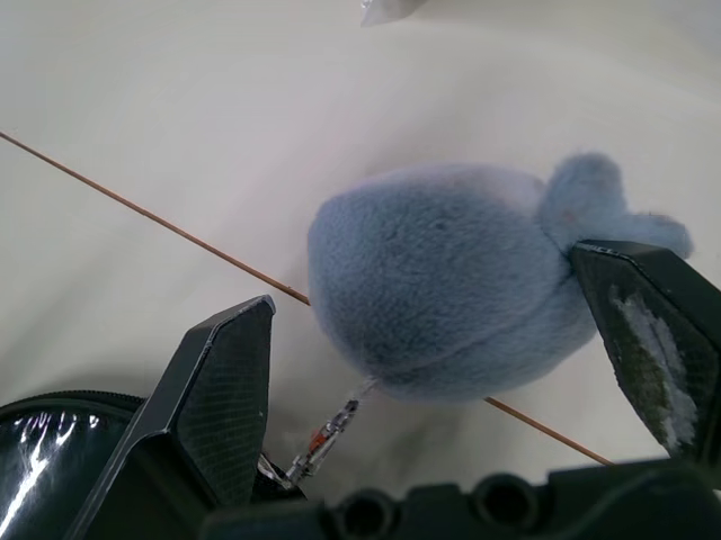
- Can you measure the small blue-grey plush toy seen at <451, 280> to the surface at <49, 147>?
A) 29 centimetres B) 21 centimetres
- B
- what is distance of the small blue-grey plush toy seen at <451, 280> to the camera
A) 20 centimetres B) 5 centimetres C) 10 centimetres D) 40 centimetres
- C
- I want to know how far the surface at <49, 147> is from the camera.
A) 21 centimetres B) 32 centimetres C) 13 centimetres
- A
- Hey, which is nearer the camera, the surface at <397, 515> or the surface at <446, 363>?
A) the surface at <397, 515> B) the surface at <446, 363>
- A
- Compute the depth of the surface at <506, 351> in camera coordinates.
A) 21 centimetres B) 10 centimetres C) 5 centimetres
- B
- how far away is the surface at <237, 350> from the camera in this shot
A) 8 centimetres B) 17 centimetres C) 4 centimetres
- A
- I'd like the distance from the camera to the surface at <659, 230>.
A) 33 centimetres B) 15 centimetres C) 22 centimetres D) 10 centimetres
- D
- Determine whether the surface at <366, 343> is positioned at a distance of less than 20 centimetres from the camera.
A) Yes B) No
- A
